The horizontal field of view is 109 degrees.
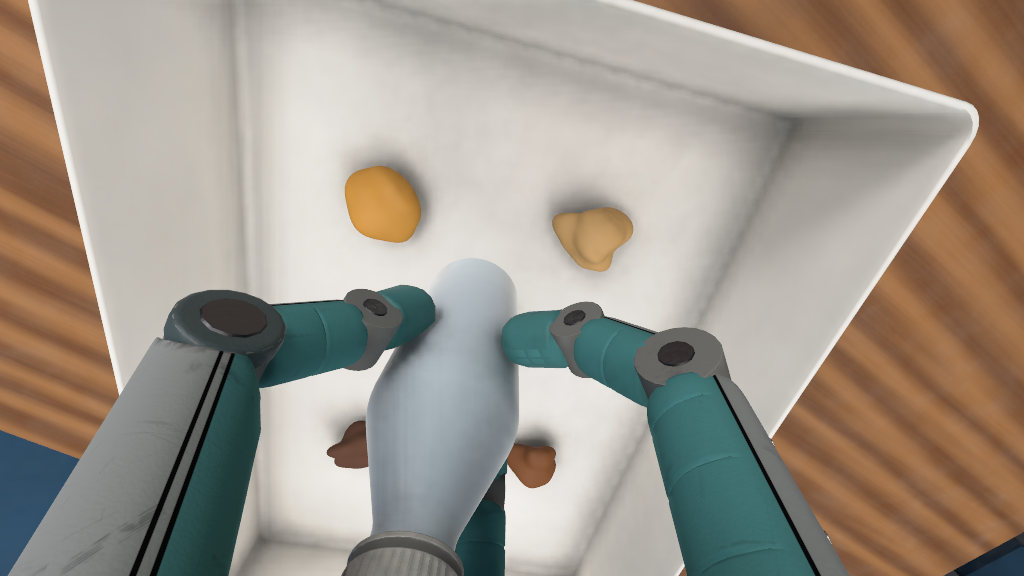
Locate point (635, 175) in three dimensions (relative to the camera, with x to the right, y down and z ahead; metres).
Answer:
(0.101, -0.092, 0.303)

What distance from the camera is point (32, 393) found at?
1.265 ft

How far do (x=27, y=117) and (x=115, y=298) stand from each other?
0.211 metres

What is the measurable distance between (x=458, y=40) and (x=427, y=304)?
21.8 cm

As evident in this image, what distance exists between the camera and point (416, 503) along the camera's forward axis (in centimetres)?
9.4

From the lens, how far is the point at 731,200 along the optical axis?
31.2 centimetres

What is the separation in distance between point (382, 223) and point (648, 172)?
0.216 m

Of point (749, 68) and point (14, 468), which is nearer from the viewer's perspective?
point (749, 68)

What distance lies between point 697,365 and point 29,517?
1.499 metres

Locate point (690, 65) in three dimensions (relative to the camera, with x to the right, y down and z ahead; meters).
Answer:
(0.102, -0.127, 0.212)

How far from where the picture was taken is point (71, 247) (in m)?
0.324

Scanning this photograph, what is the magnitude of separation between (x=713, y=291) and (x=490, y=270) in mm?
235

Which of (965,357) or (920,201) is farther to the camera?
(965,357)

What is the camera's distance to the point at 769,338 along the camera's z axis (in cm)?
26.8

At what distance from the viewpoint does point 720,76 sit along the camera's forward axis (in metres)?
0.219

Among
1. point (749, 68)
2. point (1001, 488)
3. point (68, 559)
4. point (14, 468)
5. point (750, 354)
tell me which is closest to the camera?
point (68, 559)

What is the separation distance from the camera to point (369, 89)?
275 mm

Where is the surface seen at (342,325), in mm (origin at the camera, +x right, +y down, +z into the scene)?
(-49, 11, 107)

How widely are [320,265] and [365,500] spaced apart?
0.996 ft

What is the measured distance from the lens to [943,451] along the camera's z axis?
1.447 feet

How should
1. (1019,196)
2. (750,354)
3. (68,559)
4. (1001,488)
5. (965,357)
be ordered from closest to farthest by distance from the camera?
(68,559)
(750,354)
(1019,196)
(965,357)
(1001,488)

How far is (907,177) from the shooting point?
0.657 ft

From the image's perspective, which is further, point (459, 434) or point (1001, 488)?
point (1001, 488)
